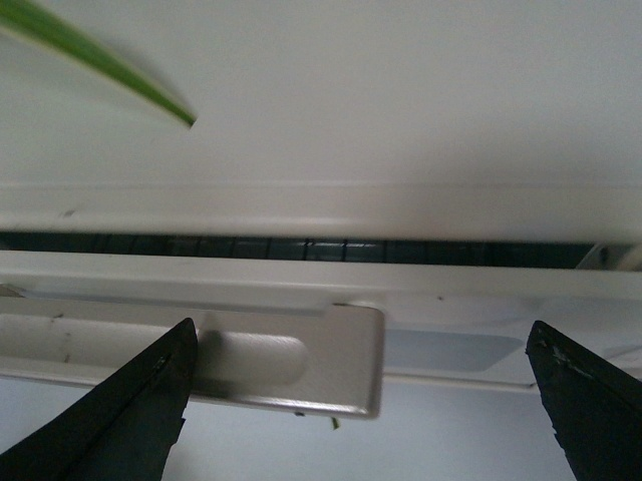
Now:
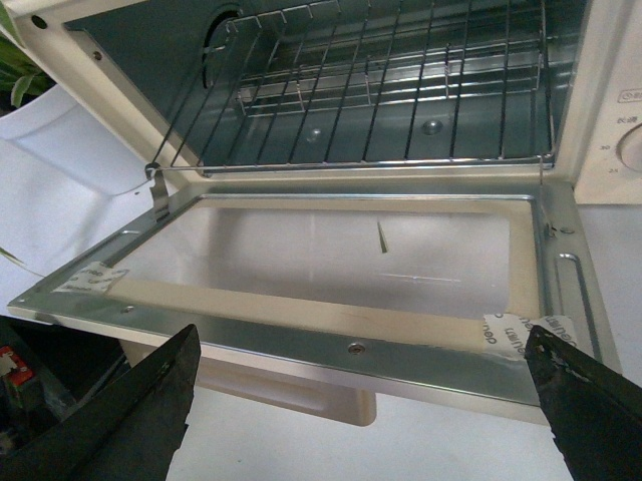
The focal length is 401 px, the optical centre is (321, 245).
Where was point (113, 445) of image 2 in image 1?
on the gripper
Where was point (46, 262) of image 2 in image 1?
out of view
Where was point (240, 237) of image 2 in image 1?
hidden
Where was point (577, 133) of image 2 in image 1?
hidden
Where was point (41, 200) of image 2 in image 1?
out of view
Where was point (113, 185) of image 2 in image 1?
out of view
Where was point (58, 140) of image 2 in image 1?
out of view
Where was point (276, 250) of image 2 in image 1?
hidden
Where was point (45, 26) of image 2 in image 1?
out of view
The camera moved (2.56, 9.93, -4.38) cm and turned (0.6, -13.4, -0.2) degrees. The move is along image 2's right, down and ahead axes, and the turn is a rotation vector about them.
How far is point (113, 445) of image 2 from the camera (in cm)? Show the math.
Same point in image 1: it moves with the camera, so can't triangulate
Depth ≈ 6.5 cm
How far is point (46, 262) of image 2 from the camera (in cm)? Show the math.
Same point in image 1: out of view, so can't triangulate
Depth ≈ 41.9 cm
